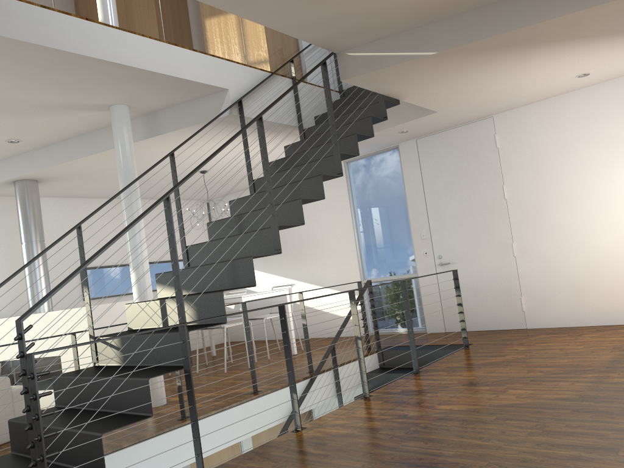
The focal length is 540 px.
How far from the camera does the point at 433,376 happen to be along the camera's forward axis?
12.7 ft

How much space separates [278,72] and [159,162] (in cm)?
181

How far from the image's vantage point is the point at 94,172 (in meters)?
5.55

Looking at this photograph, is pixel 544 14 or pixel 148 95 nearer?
pixel 544 14

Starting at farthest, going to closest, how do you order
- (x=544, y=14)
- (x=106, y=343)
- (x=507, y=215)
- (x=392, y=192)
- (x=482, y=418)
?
(x=392, y=192) → (x=507, y=215) → (x=544, y=14) → (x=106, y=343) → (x=482, y=418)

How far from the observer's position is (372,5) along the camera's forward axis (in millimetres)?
3264

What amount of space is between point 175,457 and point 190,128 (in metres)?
2.58

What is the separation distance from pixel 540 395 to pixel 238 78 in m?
3.22

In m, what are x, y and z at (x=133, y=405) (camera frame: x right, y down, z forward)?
(-0.82, 0.72, 2.47)

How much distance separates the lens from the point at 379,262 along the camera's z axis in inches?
259

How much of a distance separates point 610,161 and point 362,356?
3107mm

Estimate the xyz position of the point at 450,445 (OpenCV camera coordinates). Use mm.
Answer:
(622, 890, 2433)

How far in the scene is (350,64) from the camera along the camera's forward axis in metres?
3.87

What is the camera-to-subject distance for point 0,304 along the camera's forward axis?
232 inches

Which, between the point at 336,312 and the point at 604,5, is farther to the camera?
the point at 336,312

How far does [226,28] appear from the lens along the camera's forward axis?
4506 mm

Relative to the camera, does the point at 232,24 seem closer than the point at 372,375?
Yes

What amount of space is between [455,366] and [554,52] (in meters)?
2.43

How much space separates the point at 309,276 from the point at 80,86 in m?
4.02

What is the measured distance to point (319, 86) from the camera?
5266 mm

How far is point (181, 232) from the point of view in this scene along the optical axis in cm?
374

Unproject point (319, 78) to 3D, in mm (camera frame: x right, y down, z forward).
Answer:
(70, -1693, 5405)

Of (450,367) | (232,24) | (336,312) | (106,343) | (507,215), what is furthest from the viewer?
(336,312)
